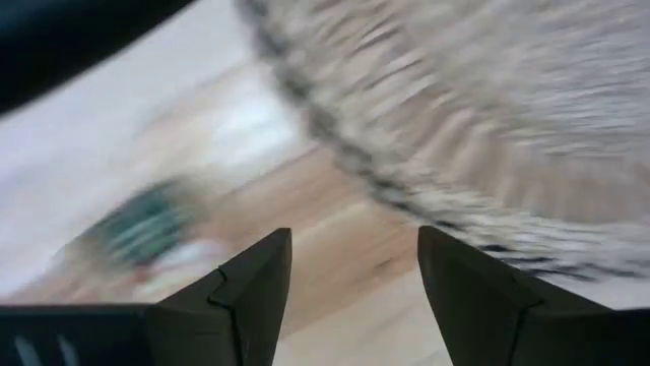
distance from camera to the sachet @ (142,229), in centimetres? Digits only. 15.8
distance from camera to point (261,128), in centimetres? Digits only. 16.1
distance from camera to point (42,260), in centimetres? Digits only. 15.5
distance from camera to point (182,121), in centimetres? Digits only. 15.9
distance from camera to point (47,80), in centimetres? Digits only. 15.5
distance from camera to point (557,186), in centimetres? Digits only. 16.6
